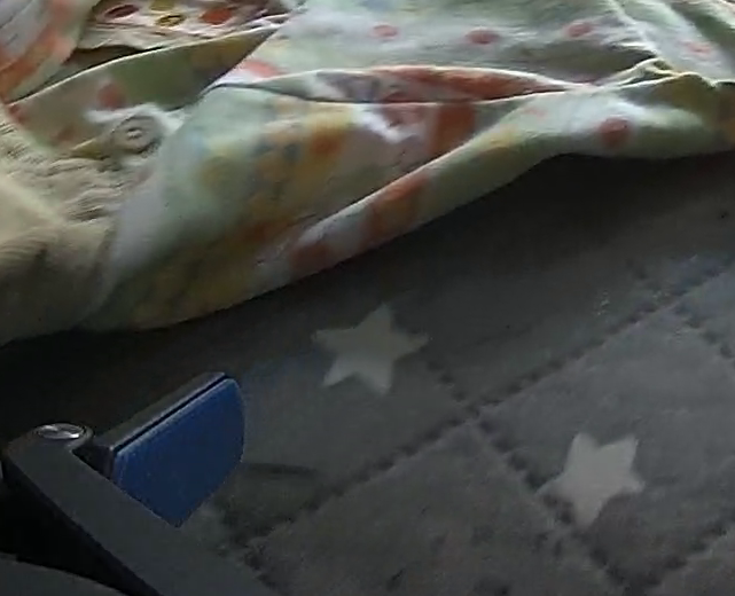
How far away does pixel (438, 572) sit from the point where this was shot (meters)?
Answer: It's about 0.153 m away.
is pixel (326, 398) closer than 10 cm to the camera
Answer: No.
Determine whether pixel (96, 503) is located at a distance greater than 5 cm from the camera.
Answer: Yes.
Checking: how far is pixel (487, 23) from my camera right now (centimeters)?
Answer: It's 27.6 cm away.
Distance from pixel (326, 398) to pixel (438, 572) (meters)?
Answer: roughly 0.048 m
